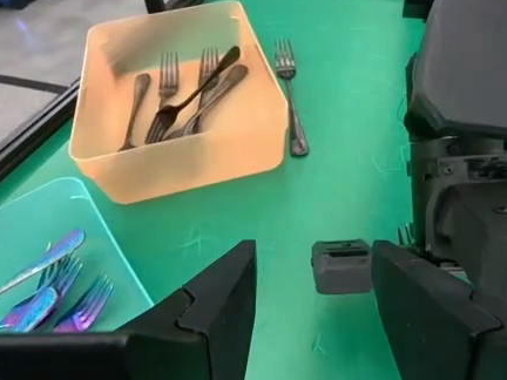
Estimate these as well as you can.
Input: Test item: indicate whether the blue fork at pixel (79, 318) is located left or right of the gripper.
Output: Confirmed: left.
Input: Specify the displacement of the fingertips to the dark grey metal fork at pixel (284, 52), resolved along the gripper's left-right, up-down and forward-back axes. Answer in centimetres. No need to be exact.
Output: Looks like 1cm to the left, 6cm up and 44cm forward.
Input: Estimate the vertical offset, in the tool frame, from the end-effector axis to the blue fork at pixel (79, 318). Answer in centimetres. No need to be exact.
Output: Jog 12cm down.
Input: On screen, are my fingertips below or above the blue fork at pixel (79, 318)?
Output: The fingertips appear above the blue fork at pixel (79, 318) in the image.
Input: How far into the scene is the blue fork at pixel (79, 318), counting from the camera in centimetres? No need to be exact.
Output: Close to 27cm.
